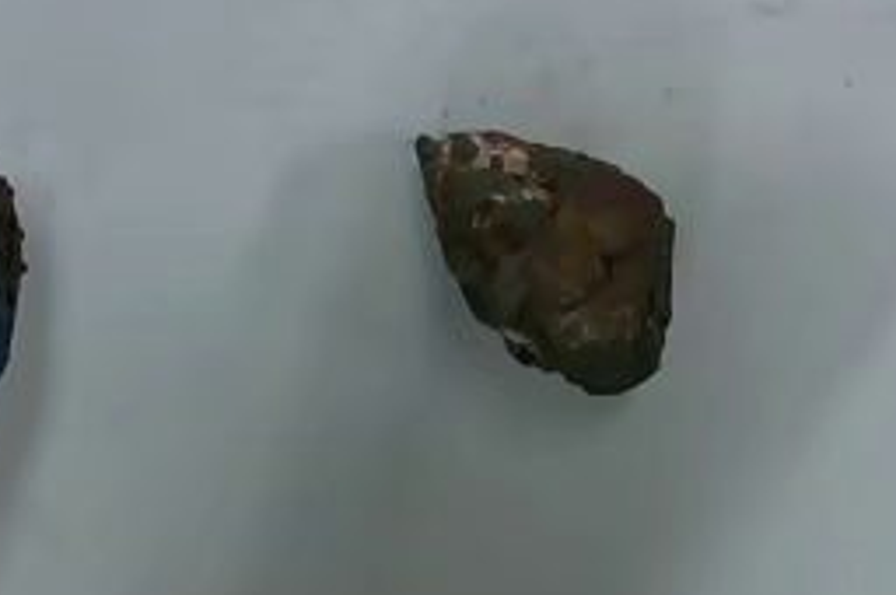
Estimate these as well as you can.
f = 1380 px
The brown mineral measures 0.02 m across.
From the viewpoint of this photo, the brown mineral is 0.11 m away.
